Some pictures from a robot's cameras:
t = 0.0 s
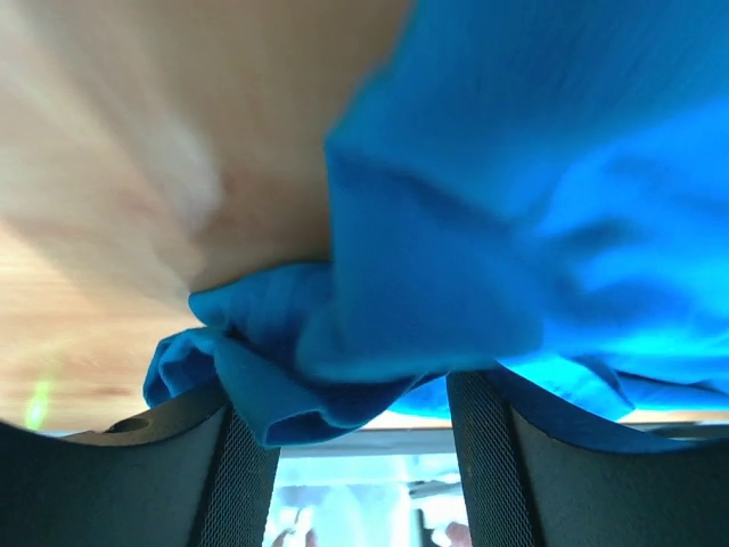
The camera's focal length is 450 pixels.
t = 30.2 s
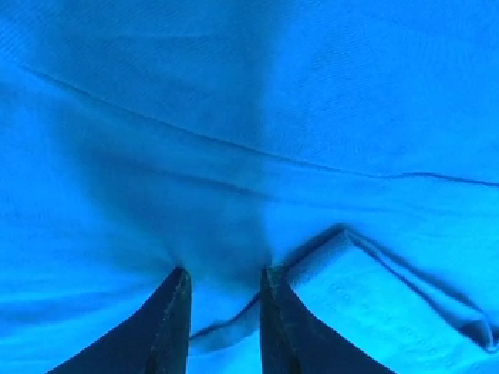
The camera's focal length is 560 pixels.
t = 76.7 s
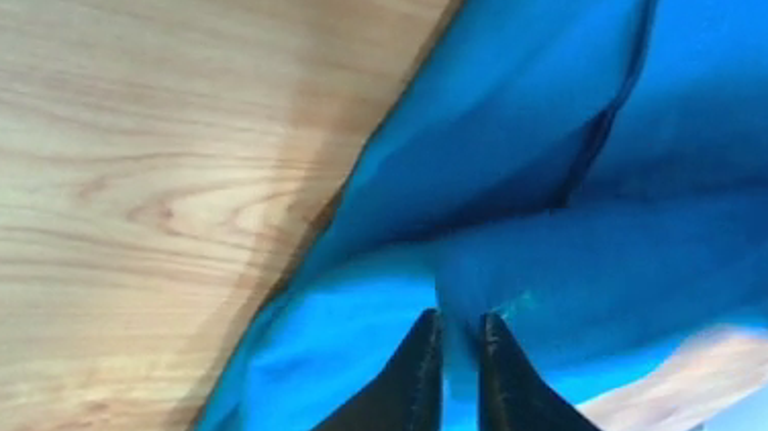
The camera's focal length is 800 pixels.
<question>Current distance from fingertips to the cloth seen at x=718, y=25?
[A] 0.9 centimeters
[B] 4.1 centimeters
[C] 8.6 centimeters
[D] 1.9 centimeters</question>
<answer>[C] 8.6 centimeters</answer>
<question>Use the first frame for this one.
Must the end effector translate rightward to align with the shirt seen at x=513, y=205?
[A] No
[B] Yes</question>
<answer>[B] Yes</answer>
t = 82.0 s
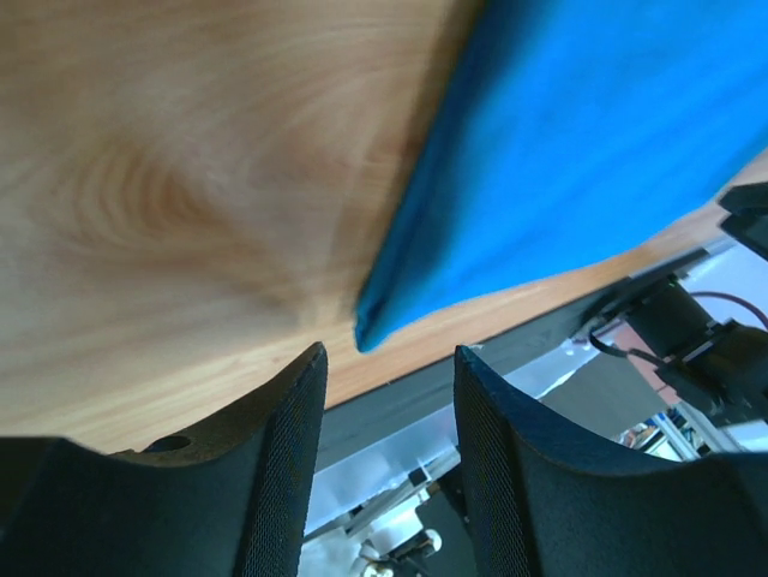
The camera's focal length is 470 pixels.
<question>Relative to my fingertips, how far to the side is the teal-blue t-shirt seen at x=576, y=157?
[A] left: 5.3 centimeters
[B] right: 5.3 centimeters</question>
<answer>[B] right: 5.3 centimeters</answer>
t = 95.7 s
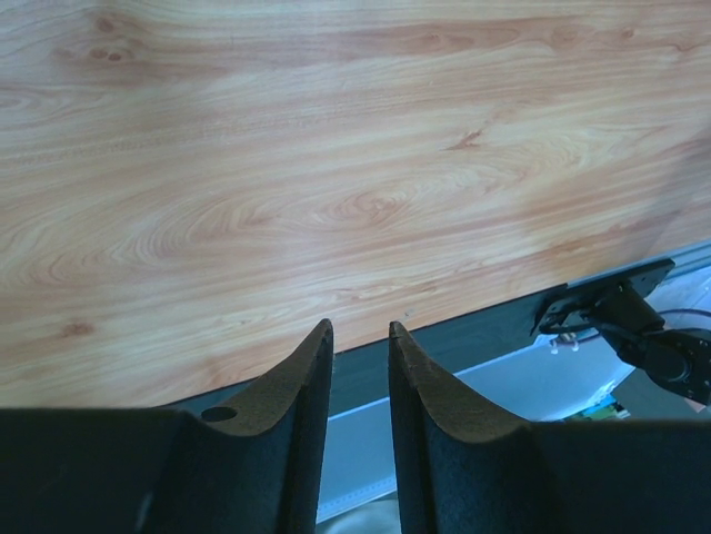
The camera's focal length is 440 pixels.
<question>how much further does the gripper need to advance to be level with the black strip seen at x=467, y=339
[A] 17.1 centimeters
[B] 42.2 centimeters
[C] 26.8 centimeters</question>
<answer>[A] 17.1 centimeters</answer>
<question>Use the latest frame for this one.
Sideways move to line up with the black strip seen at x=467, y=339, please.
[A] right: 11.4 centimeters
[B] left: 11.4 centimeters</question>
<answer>[A] right: 11.4 centimeters</answer>
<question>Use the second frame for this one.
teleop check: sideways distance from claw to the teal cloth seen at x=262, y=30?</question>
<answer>Right: 0.7 centimeters</answer>
